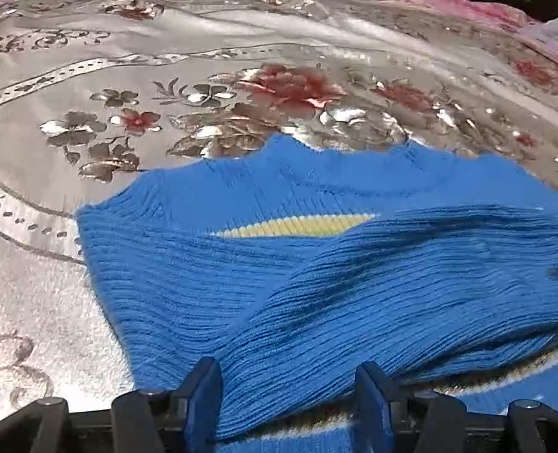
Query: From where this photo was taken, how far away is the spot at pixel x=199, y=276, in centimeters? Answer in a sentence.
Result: The estimated depth of the spot at pixel x=199, y=276 from the camera is 19.7 cm.
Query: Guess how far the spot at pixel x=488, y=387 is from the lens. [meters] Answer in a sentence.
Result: In this image, the depth of the spot at pixel x=488, y=387 is roughly 0.189 m.
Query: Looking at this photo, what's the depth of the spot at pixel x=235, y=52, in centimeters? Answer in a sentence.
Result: From where the picture was taken, the spot at pixel x=235, y=52 is about 49.4 cm away.
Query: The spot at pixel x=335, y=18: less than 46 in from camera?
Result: Yep.
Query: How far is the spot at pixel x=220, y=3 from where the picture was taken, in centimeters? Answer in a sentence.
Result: From the lens, the spot at pixel x=220, y=3 is about 65.2 cm away.
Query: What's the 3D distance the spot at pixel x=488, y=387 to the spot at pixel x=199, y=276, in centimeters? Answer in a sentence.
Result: The straight-line distance between the spot at pixel x=488, y=387 and the spot at pixel x=199, y=276 is 14.0 cm.
